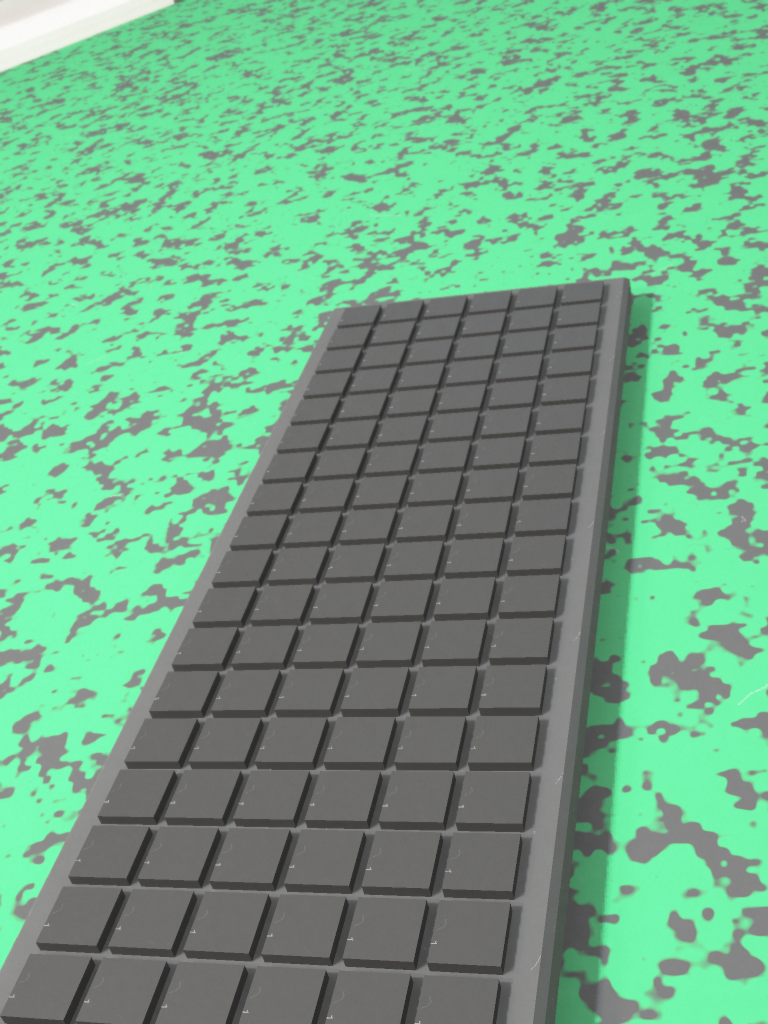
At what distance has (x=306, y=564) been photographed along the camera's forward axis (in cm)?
39.6

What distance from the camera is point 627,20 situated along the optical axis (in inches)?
34.23

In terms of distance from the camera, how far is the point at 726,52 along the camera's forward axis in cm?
76.8

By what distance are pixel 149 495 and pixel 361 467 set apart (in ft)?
0.311

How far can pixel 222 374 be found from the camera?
557mm

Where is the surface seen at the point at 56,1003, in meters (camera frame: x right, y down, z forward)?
(-0.073, 0.109, 0.280)

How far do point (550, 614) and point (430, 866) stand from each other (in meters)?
0.091

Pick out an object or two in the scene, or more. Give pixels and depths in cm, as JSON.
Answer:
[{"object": "keyboard", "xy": [364, 697], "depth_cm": 34.0}]

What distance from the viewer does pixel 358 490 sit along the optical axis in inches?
16.70

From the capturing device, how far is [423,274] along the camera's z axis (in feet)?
1.961

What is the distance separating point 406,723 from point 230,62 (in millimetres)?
815

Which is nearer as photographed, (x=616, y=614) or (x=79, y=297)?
(x=616, y=614)

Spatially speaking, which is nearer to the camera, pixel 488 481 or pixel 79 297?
pixel 488 481

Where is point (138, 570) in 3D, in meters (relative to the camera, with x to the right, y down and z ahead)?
(-0.087, 0.021, 0.444)

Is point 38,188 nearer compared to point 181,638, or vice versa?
point 181,638

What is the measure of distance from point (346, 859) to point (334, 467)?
0.174m

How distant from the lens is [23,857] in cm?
34.2

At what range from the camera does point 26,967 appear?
11.41 inches
